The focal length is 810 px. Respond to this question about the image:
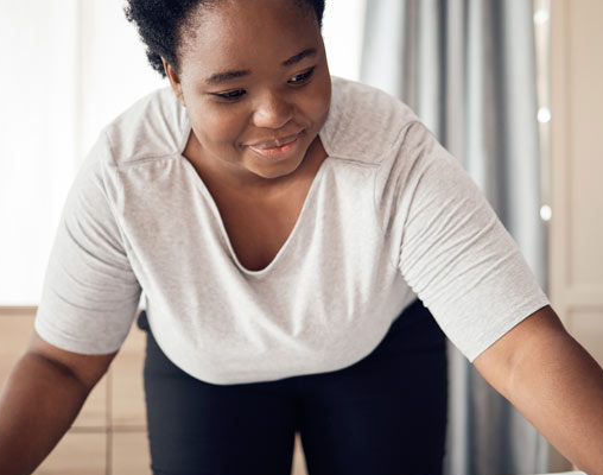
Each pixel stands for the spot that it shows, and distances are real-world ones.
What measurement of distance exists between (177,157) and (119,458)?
137 cm

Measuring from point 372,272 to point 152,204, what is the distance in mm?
294

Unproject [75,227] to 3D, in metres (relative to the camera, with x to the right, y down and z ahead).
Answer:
(-0.29, -0.01, 1.05)

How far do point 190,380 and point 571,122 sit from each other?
2.12 meters

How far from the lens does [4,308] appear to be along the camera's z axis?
220cm

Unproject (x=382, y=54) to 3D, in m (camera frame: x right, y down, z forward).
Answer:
(0.28, -0.63, 2.82)

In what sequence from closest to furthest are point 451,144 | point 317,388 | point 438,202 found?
point 438,202
point 317,388
point 451,144

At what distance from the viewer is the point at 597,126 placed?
2.86 metres

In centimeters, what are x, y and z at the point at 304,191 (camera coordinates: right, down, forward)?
(0, -6, 107)

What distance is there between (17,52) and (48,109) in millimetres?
222

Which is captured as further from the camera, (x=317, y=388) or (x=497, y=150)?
(x=497, y=150)

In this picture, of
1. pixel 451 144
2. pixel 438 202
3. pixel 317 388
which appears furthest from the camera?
pixel 451 144

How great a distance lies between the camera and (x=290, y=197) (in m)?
1.08

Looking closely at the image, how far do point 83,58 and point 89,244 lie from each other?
2.04m

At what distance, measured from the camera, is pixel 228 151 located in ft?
3.21

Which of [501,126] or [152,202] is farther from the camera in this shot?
[501,126]

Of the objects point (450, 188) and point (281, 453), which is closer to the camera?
point (450, 188)

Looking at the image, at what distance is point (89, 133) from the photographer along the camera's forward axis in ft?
9.54

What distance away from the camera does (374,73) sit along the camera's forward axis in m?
2.82

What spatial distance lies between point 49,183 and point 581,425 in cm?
239

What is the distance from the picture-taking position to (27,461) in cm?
98

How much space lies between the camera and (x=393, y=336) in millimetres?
1206

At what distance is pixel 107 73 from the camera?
9.57 feet
